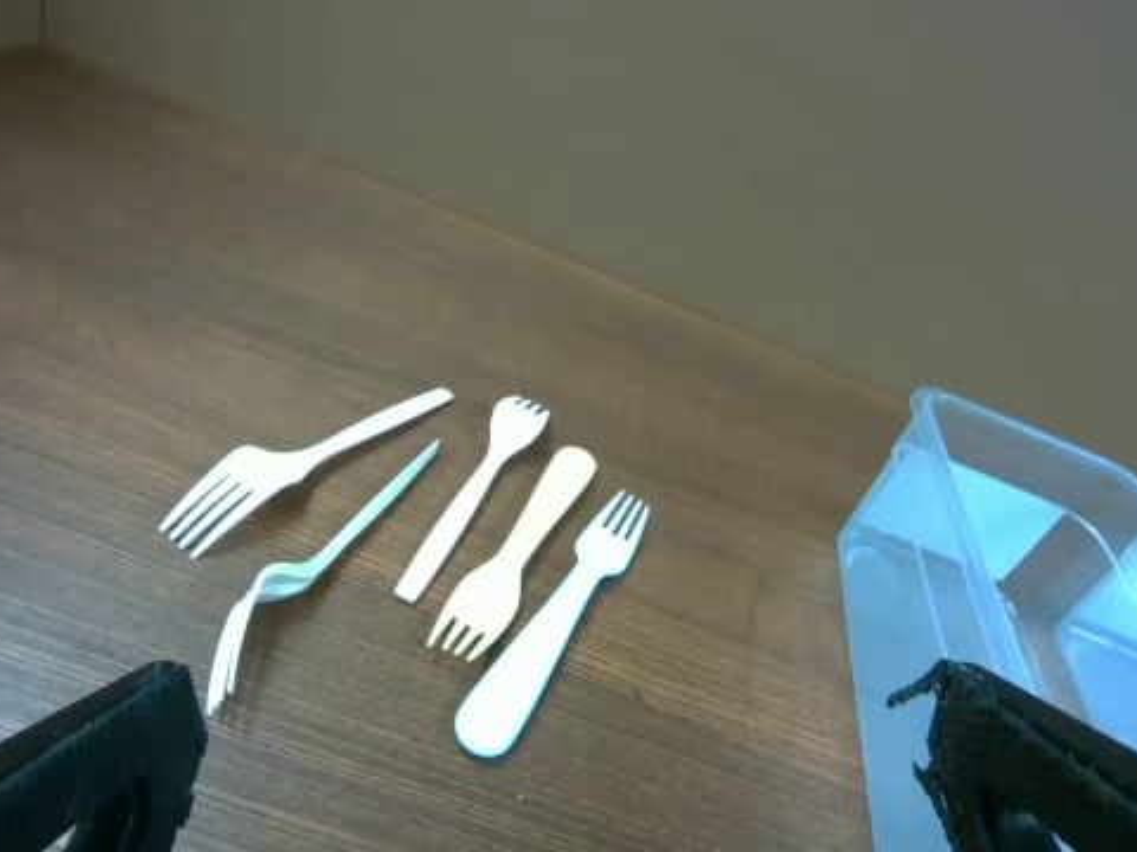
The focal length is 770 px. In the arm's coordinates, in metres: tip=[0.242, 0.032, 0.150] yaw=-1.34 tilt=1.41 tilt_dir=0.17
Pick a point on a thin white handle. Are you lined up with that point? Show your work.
Thin white handle: pixel (498, 708)
Going straight down, the gripper lands: below the picture
Gap right in the picture ≈ 0.030 m
Gap up in the picture ≈ 0.107 m
Picture right, in the arm's axes = (cos(yaw), sin(yaw)) = (cos(-1.34), sin(-1.34)) = (0.229, -0.973)
Picture up, in the arm's axes = (-sin(yaw), cos(yaw)) = (0.973, 0.229)
Move = gap right × picture right + gap up × picture up = 0.030 × (0.229, -0.973) + 0.107 × (0.973, 0.229) = (0.111, -0.005) m
Target = tip + move = (0.242, 0.032) + (0.111, -0.005) = (0.353, 0.027) m
Length of the move = √(0.111² + (-0.005)²) = 0.111 m
Lined up (within 0.02 m)? 0.111 ≥ 0.02, so no
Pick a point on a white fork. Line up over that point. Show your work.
White fork: pixel (254, 472)
Going straight down, the gripper lands: below the picture
Gap right in the picture ≈ -0.083 m
Gap up in the picture ≈ 0.185 m
Picture right, in the arm's axes = (cos(yaw), sin(yaw)) = (cos(-1.34), sin(-1.34)) = (0.229, -0.973)
Picture up, in the arm's axes = (-sin(yaw), cos(yaw)) = (0.973, 0.229)
Move = gap right × picture right + gap up × picture up = -0.083 × (0.229, -0.973) + 0.185 × (0.973, 0.229) = (0.161, 0.123) m
Target = tip + move = (0.242, 0.032) + (0.161, 0.123) = (0.403, 0.155) m
Length of the move = √(0.161² + 0.123²) = 0.203 m
Lined up before the move (within 0.02 m)? 0.203 ≥ 0.02, so no
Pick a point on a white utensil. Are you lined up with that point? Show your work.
White utensil: pixel (517, 422)
Going straight down, the gripper lands: below the picture
Gap right in the picture ≈ 0.025 m
Gap up in the picture ≈ 0.278 m
Picture right, in the arm's axes = (cos(yaw), sin(yaw)) = (cos(-1.34), sin(-1.34)) = (0.229, -0.973)
Picture up, in the arm's axes = (-sin(yaw), cos(yaw)) = (0.973, 0.229)
Move = gap right × picture right + gap up × picture up = 0.025 × (0.229, -0.973) + 0.278 × (0.973, 0.229) = (0.276, 0.039) m
Target = tip + move = (0.242, 0.032) + (0.276, 0.039) = (0.518, 0.071) m
Length of the move = √(0.276² + 0.039²) = 0.279 m
Lined up (within 0.02 m)? 0.279 ≥ 0.02, so no
